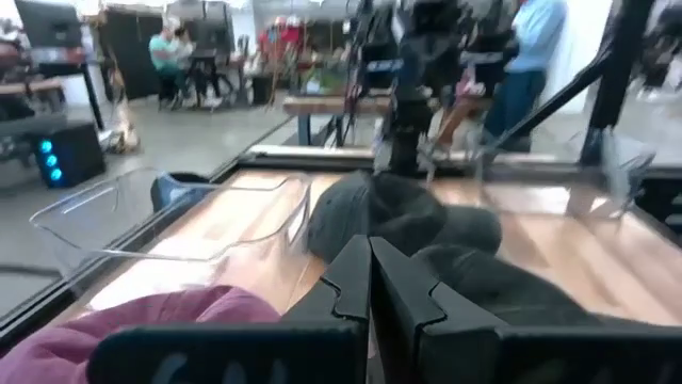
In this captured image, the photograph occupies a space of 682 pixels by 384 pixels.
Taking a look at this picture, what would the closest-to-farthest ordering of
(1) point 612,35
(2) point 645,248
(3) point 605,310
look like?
(3) point 605,310 < (2) point 645,248 < (1) point 612,35

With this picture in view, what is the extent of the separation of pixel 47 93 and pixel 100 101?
541mm

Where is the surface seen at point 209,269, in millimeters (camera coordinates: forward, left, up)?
(441, 172, -95)

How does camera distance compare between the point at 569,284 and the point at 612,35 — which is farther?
the point at 612,35

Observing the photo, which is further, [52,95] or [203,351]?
[52,95]

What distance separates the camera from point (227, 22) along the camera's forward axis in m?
4.28

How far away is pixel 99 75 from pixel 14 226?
2.08 m

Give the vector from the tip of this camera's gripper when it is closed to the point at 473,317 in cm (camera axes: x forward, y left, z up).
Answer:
(-4.9, -1.3, -0.3)

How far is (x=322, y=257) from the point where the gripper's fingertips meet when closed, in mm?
345

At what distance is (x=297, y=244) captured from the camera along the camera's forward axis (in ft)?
1.60

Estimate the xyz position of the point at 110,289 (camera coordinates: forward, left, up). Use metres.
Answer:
(0.404, 0.276, -0.112)

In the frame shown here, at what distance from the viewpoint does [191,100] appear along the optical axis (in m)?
4.67

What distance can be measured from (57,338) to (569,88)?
769 mm

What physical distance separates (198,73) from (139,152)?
1.42 meters

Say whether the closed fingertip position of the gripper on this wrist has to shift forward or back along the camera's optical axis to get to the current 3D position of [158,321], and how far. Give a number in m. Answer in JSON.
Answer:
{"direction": "forward", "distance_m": 0.169}

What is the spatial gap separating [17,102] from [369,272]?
4318 mm

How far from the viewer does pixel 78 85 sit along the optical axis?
11.906 ft

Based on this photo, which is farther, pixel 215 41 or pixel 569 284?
pixel 215 41

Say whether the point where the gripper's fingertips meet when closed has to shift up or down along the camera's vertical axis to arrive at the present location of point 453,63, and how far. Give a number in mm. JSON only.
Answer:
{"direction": "up", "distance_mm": 182}

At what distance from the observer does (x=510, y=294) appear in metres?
0.31

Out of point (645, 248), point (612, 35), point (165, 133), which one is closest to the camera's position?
point (645, 248)

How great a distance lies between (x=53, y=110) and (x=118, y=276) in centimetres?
415.1

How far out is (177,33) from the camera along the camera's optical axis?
431.1 cm

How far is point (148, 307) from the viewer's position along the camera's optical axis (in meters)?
0.29

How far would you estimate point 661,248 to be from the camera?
0.46 meters

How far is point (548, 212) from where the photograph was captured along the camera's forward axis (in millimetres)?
564

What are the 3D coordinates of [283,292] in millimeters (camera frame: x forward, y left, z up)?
(396, 68, -112)
